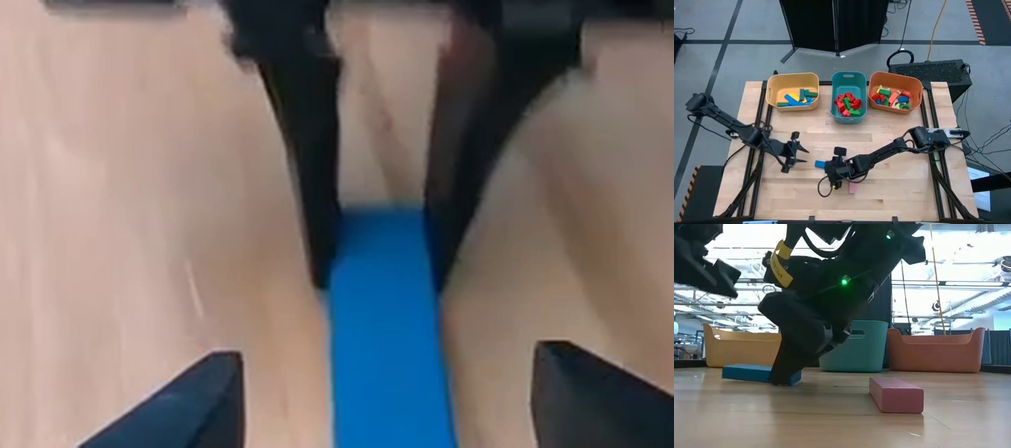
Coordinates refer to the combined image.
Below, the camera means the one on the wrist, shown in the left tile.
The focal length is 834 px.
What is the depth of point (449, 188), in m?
0.24
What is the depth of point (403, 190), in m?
0.28
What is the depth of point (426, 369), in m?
0.23
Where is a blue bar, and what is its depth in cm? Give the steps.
Location: (390, 390)
Endpoints: (331, 358), (441, 352)
Span in the image = √((441 - 331)² + (358 - 352)²) = 110 px
True span ≈ 3.0 cm
Distance from the camera = focal length × true span / span in the image = 834 × 3.0 / 110 = 22.7 cm
